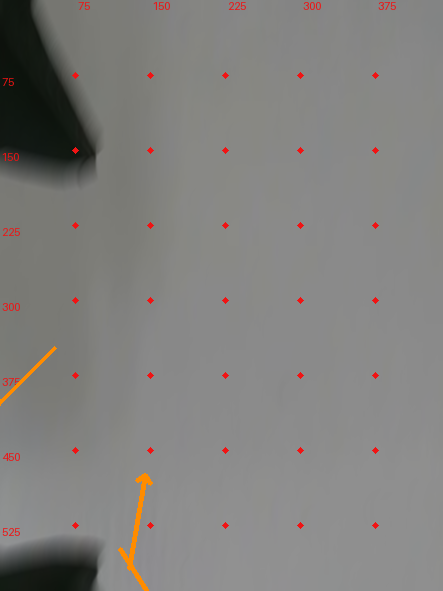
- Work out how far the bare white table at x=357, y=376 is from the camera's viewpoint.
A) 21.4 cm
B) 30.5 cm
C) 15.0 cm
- B) 30.5 cm
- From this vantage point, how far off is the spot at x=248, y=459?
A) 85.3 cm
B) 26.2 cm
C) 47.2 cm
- B) 26.2 cm
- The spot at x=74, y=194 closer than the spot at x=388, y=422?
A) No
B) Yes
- B) Yes
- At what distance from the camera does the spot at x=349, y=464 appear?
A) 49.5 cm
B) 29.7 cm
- B) 29.7 cm
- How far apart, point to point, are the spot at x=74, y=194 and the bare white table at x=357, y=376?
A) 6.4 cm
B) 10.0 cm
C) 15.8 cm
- C) 15.8 cm
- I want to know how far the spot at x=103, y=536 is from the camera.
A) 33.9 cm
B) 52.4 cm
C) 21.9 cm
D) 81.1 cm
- C) 21.9 cm
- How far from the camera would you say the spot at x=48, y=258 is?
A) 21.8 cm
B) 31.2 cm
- A) 21.8 cm
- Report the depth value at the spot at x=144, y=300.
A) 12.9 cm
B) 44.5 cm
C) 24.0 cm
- C) 24.0 cm
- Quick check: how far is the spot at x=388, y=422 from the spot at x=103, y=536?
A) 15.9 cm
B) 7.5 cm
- A) 15.9 cm
